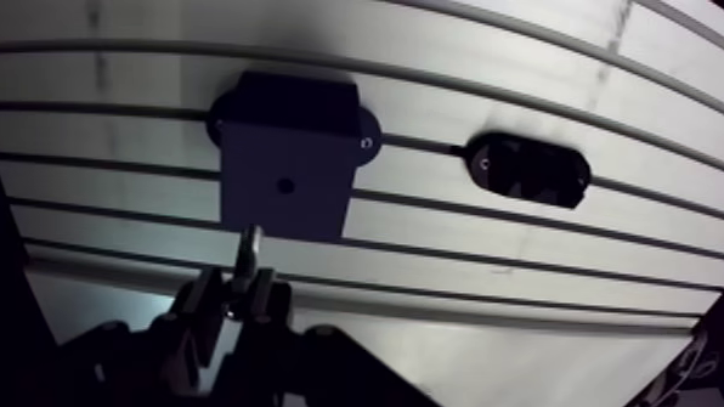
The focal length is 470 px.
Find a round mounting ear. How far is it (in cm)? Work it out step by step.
Position in the image: (373, 136)
Endpoints: (369, 161), (370, 112)
Apparent span = √((370 − 369)² + (161 − 112)²) = 49 px
Physical span ≈ 3.4 cm
Distance = focal length × physical span / apparent span = 470 × 3.4 / 49 = 32.6 cm
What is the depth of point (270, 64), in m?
0.281
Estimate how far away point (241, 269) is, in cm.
18.5
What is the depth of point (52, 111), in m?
0.302
